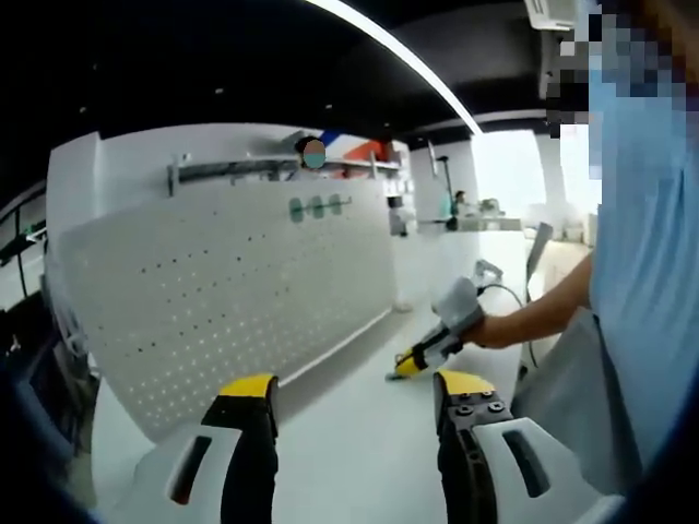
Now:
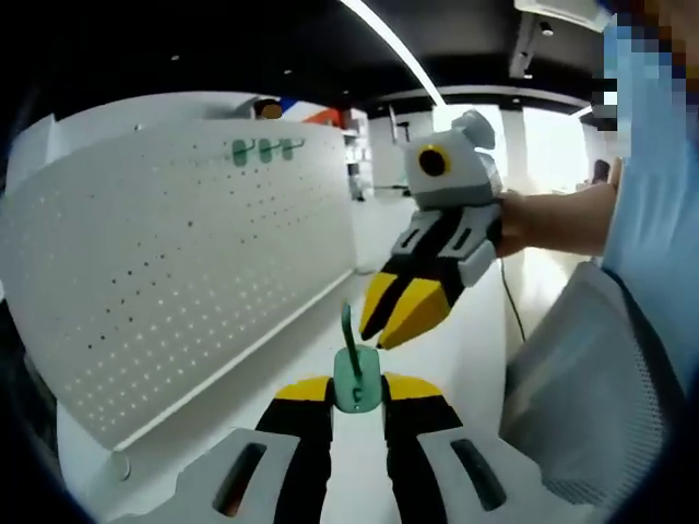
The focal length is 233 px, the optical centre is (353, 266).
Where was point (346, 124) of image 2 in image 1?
[389, 157]
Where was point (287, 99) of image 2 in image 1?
[330, 133]
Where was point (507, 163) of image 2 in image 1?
[545, 190]
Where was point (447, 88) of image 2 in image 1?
[482, 116]
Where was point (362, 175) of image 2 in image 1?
[405, 207]
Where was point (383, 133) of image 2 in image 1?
[424, 166]
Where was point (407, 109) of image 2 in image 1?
[447, 139]
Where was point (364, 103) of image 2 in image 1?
[404, 134]
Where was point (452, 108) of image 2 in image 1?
[489, 136]
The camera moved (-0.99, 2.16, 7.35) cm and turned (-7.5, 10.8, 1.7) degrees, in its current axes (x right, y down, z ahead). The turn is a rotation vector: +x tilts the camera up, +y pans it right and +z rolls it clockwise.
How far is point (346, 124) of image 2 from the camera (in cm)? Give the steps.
Same point in image 1: (389, 157)
Lens distortion: too large to triangulate
Estimated depth ≈ 416.4 cm
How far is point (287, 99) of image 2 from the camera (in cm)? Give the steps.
Same point in image 1: (330, 133)
Lens distortion: too large to triangulate
Estimated depth ≈ 312.5 cm
